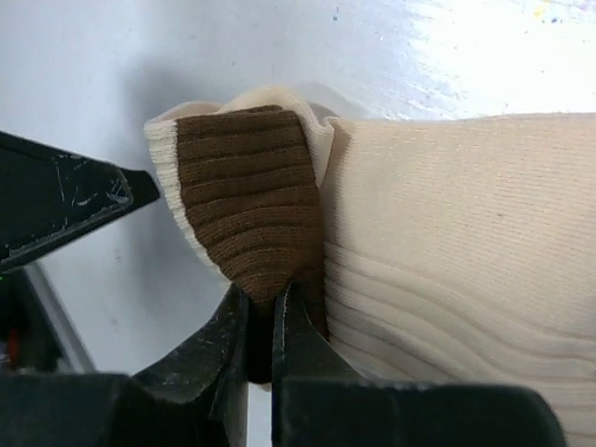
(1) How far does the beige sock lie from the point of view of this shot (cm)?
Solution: 11.7cm
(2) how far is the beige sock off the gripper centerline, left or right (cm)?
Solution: 5.7cm right
